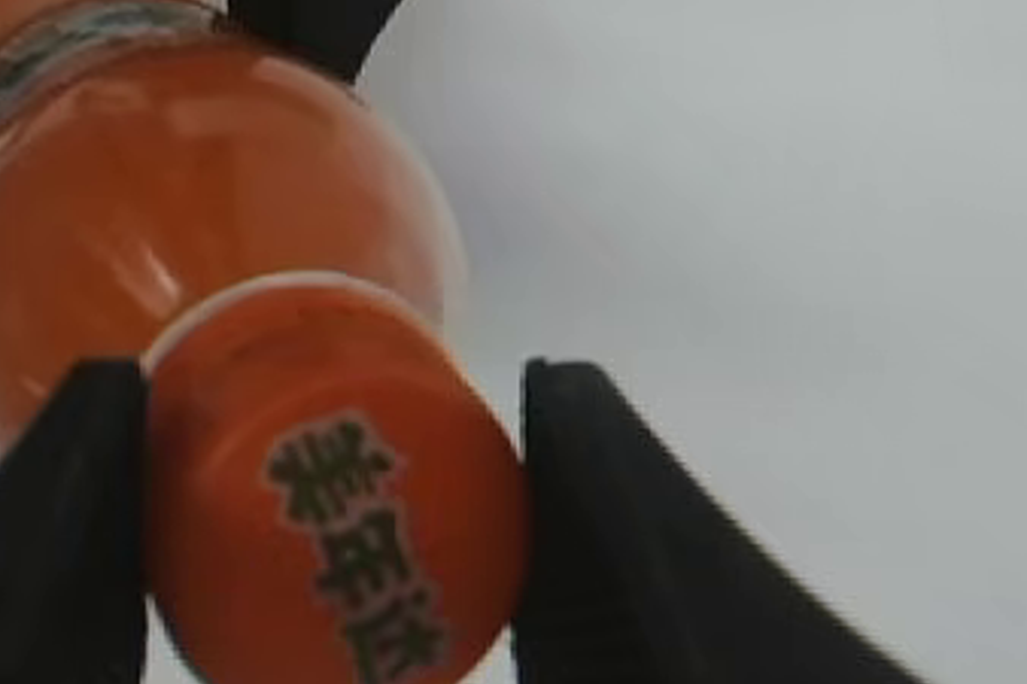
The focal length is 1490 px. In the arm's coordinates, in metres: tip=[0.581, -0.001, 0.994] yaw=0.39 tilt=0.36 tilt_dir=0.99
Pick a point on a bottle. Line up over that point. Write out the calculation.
Bottle: at (168, 214)
Where the gripper would land: (339, 484)
Gap right in the picture ≈ -0.007 m
Gap up in the picture ≈ 0.016 m
Picture right, in the arm's axes = (cos(yaw), sin(yaw)) = (cos(0.39), sin(0.39)) = (0.925, 0.380)
Picture up, in the arm's axes = (-sin(yaw), cos(yaw)) = (-0.380, 0.925)
Move = gap right × picture right + gap up × picture up = -0.007 × (0.925, 0.380) + 0.016 × (-0.380, 0.925) = (-0.013, 0.012) m
Target = tip + move = (0.581, -0.001) + (-0.013, 0.012) = (0.568, 0.011) m
Distance to move = √((-0.013)² + 0.012²) = 0.018 m
Lined up before the move (within 0.02 m)? 0.018 < 0.02, so yes
